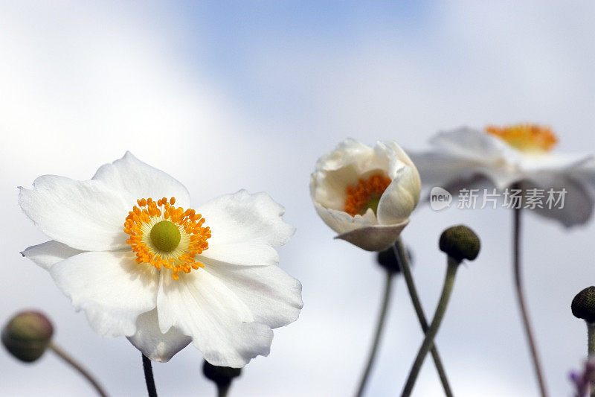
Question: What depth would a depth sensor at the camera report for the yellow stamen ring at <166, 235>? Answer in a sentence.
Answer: By my estimate, the yellow stamen ring at <166, 235> is 25.3 centimetres from the camera.

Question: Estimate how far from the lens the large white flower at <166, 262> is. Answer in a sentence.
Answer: The large white flower at <166, 262> sits 24.9 centimetres from the camera.

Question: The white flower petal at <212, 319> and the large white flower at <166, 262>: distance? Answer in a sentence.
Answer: A string stretched from the white flower petal at <212, 319> to the large white flower at <166, 262> would measure 1.7 centimetres.

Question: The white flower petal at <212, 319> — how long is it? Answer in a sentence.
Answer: The estimate for the length of the white flower petal at <212, 319> is 2.9 centimetres.

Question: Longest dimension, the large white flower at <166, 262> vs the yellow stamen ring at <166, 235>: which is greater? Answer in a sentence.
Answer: In reality, between the large white flower at <166, 262> and the yellow stamen ring at <166, 235>, the bigger object is the large white flower.

